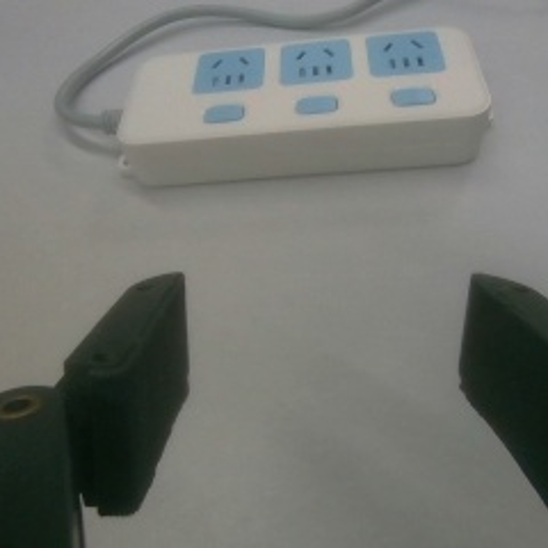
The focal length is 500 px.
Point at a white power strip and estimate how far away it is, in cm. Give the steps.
Location: (366, 101)
Edge pixels: (123, 123), (487, 92)
Size in the image = sqrt((487 - 123)**2 + (123 - 92)**2) = 365 px
True size ~ 16.3 cm
Depth = focal length * true size / size in the image = 500 * 16.3 / 365 = 22.3 cm
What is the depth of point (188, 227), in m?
0.227
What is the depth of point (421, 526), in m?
0.147
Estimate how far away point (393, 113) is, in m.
0.212
